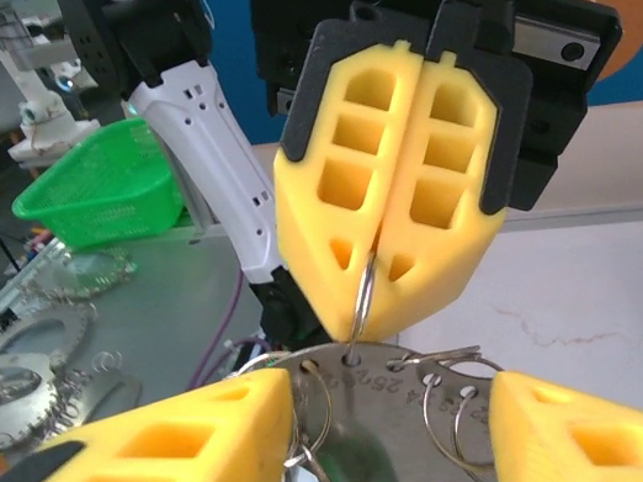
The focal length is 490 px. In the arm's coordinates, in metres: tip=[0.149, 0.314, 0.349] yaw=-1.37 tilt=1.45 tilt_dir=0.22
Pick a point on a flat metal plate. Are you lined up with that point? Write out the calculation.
Flat metal plate: pixel (387, 417)
Where the gripper would land if it went straight down: (396, 416)
Error right in the image ≈ -0.002 m
Error up in the image ≈ 0.001 m
Image right, in the arm's axes = (cos(yaw), sin(yaw)) = (cos(-1.37), sin(-1.37)) = (0.199, -0.980)
Image up, in the arm's axes = (-sin(yaw), cos(yaw)) = (0.980, 0.199)
Move = error right × image right + error up × image up = -0.002 × (0.199, -0.980) + 0.001 × (0.980, 0.199) = (0.001, 0.002) m
Goal = tip + move = (0.149, 0.314) + (0.001, 0.002) = (0.150, 0.316) m
Distance to move = √(0.001² + 0.002²) = 0.002 m
Lined up (within 0.02 m)? 0.002 < 0.02, so yes
